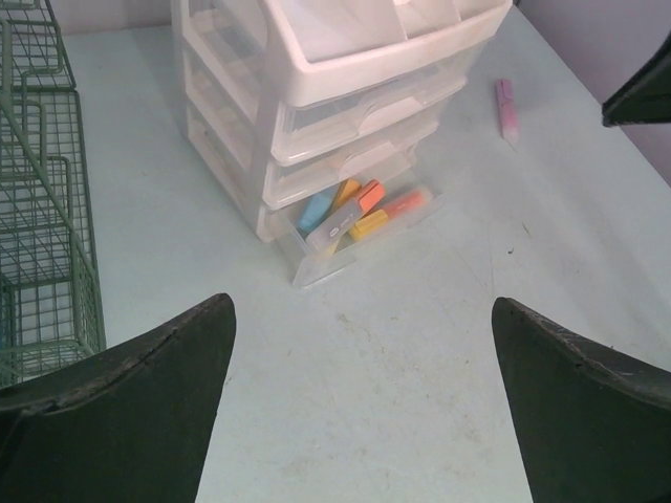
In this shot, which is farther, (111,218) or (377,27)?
(111,218)

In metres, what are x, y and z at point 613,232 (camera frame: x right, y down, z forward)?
(0.394, -0.028, 0.609)

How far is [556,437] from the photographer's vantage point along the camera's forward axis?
0.317 feet

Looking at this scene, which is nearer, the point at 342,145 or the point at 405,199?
the point at 342,145

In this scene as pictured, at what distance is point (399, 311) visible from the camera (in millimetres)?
476

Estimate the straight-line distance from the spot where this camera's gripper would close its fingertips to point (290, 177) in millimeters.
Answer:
272

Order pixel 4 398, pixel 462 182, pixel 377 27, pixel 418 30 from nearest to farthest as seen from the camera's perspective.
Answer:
pixel 4 398 → pixel 377 27 → pixel 418 30 → pixel 462 182

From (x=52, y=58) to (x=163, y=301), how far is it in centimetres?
30.4

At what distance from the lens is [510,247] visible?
21.72 inches

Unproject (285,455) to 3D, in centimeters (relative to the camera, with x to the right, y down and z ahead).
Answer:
(-4.2, 17.6, 39.0)

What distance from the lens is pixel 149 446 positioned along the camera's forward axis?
0.10 metres

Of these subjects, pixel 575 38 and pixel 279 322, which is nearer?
pixel 279 322

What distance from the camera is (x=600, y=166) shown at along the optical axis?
666 mm

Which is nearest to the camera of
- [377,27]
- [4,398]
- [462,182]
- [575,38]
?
[4,398]

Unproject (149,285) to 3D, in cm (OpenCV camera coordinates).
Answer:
(-17.2, 3.2, 42.9)

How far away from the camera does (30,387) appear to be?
3.22 inches

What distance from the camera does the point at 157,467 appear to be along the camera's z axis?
0.10 m

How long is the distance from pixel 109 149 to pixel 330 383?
33.1 centimetres

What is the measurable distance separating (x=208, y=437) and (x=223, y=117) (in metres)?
0.34

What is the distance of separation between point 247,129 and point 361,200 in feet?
0.46

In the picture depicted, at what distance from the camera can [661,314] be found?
1.846ft

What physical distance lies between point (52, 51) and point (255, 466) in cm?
47.9

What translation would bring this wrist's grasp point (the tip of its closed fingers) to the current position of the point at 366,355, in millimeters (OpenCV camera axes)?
(23, 85, 297)

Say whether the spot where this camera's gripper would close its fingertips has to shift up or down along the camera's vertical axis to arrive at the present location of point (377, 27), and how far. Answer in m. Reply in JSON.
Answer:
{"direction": "up", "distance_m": 0.186}

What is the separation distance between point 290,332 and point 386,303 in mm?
107

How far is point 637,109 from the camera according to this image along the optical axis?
0.42 metres

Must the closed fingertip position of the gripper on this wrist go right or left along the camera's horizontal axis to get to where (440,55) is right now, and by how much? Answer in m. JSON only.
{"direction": "right", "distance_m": 0.078}
